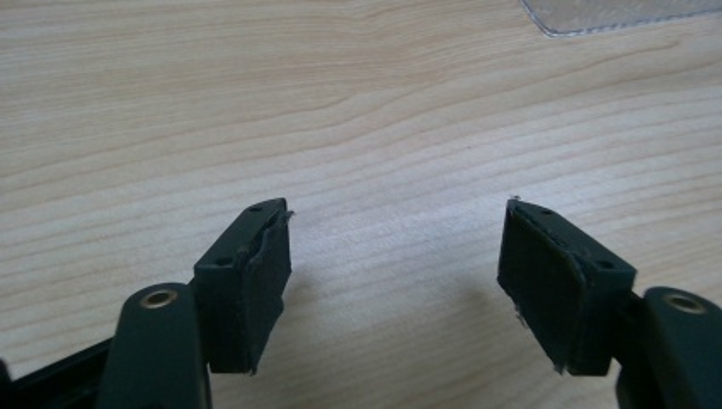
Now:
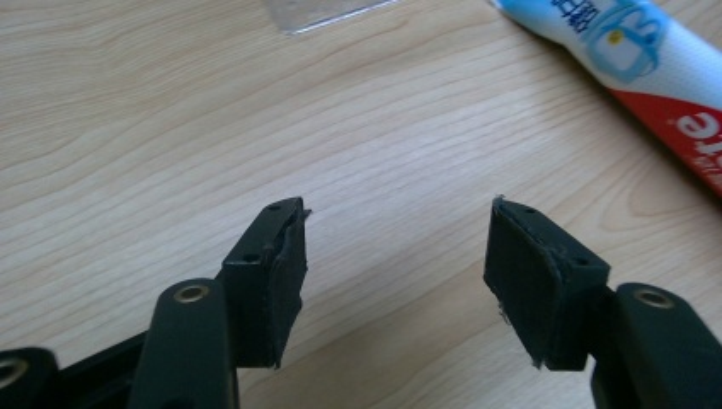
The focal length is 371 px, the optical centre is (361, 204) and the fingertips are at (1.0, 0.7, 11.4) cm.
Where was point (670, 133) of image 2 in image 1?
out of view
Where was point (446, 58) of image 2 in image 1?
out of view
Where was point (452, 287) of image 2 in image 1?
out of view
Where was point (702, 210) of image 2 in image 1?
out of view
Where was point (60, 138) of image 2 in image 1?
[332, 96]
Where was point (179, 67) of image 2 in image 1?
[443, 49]
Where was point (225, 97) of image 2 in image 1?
[494, 86]
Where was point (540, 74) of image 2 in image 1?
out of view
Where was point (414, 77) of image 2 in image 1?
[698, 99]
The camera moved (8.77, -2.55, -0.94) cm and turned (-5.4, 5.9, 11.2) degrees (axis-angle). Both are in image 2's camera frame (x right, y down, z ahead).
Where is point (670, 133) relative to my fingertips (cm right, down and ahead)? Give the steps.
In image 1: out of view, so can't triangulate
Depth by eye: about 14.3 cm
Right of the camera = (x - centre x) * depth / focal length = (670 - 361) * 14.3 / 371 = 11.9 cm
Down from the camera = (y - centre y) * depth / focal length = (133 - 204) * 14.3 / 371 = -2.7 cm
Offset = (right, down, depth) - fingertips = (11.9, -2.7, 14.3) - (1.0, 0.7, 11.4) = (10.9, -3.4, 2.9) cm
Is that point where the fingertips would close? no
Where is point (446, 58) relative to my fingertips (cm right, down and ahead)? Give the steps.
In image 1: out of view, so can't triangulate
Depth by eye: about 17.6 cm
Right of the camera = (x - centre x) * depth / focal length = (446 - 361) * 17.6 / 371 = 4.0 cm
Down from the camera = (y - centre y) * depth / focal length = (58 - 204) * 17.6 / 371 = -6.9 cm
Offset = (right, down, depth) - fingertips = (4.0, -6.9, 17.6) - (1.0, 0.7, 11.4) = (3.0, -7.6, 6.2) cm
Is that point where the fingertips would close? no
